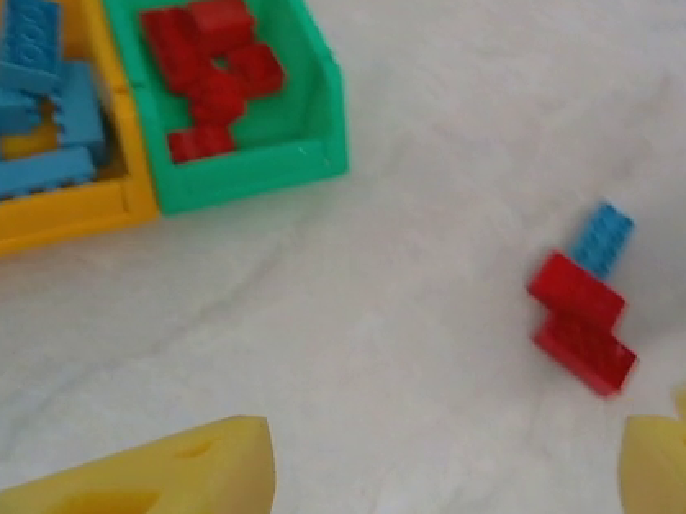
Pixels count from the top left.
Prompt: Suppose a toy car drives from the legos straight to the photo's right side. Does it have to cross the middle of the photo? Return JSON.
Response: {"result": "no"}

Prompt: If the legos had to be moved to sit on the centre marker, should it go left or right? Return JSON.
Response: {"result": "left"}

